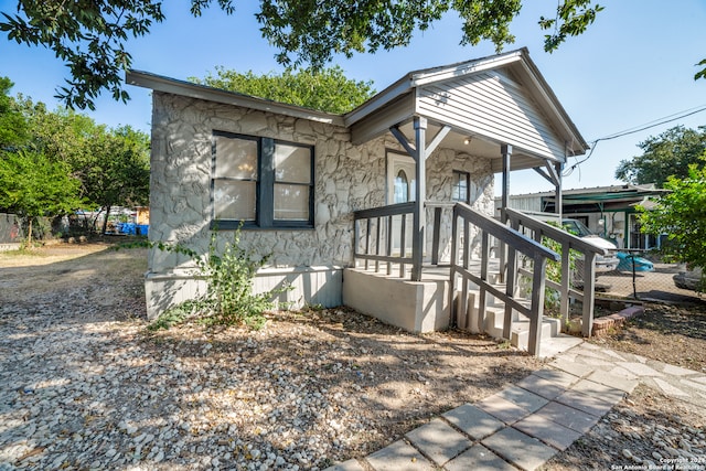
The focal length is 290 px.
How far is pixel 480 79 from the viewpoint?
4914 millimetres

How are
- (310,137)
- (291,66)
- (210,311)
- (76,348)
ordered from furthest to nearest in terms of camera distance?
(291,66) → (310,137) → (210,311) → (76,348)

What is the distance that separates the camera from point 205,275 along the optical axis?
4121 millimetres

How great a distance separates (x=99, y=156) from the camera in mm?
16078

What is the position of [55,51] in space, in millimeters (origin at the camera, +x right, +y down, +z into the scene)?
(-2922, -1811, 2893)

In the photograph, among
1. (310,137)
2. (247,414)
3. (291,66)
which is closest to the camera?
(247,414)

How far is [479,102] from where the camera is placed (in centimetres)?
489

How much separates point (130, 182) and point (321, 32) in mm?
15451

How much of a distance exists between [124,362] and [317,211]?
318cm

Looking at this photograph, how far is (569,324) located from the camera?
397cm

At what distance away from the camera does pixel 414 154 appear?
410cm

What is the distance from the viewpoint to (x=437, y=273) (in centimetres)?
461

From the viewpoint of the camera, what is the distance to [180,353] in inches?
119

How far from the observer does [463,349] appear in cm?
337

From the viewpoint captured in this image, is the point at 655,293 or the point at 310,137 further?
the point at 655,293

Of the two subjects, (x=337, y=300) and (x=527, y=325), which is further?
(x=337, y=300)

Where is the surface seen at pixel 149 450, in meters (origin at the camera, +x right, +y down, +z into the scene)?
(-1.20, 1.27, 1.74)

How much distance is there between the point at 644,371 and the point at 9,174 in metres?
19.5

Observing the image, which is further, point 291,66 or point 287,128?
point 291,66

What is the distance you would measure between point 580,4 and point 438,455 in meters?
6.29

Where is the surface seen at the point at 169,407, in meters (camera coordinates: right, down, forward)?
(-1.34, 1.26, 2.15)

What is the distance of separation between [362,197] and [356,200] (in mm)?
128

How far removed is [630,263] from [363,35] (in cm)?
1072
